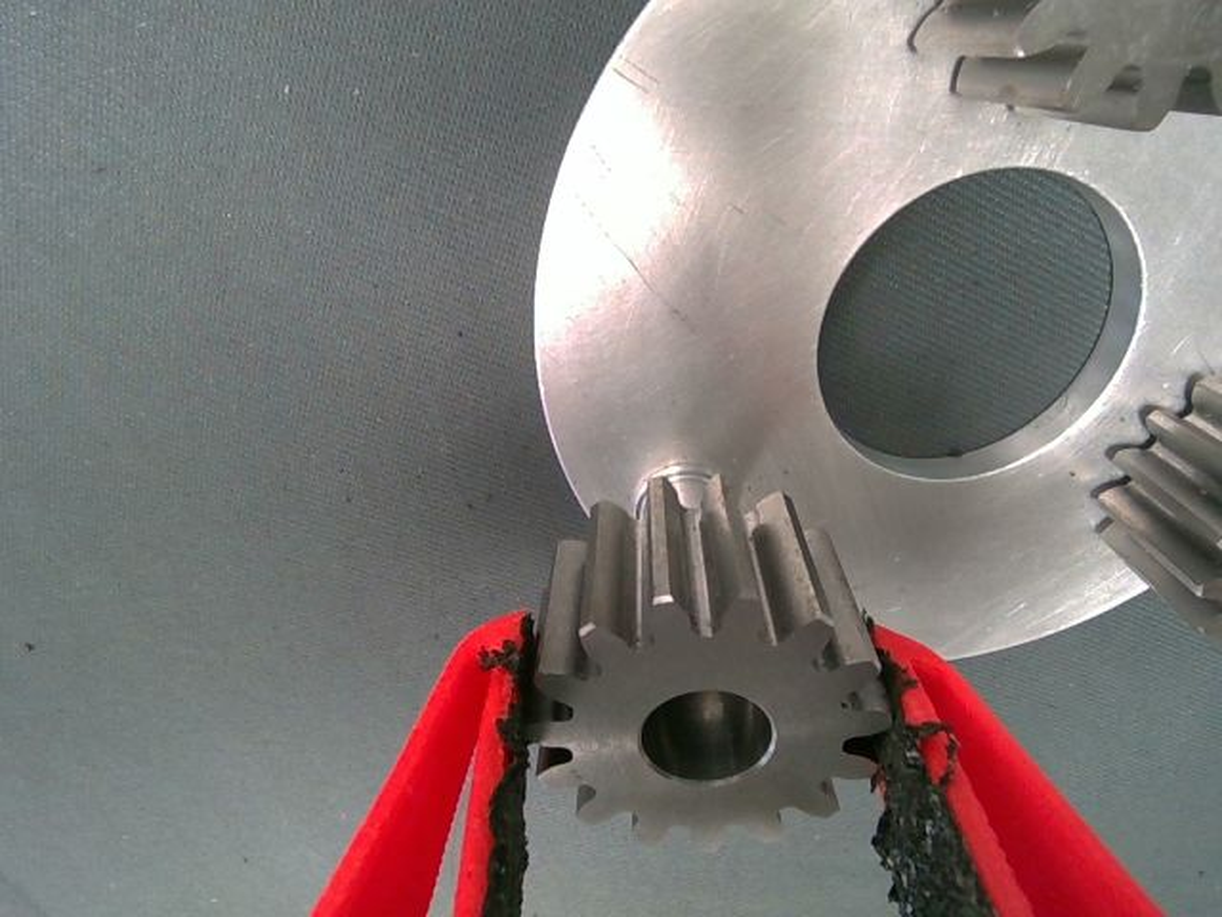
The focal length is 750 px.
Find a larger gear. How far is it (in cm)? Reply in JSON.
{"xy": [707, 669], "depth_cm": 7.9}
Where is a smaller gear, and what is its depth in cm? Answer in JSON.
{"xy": [1165, 511], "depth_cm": 12.4}
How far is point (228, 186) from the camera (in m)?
0.107
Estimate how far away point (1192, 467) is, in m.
0.120
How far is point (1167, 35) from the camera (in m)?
0.072
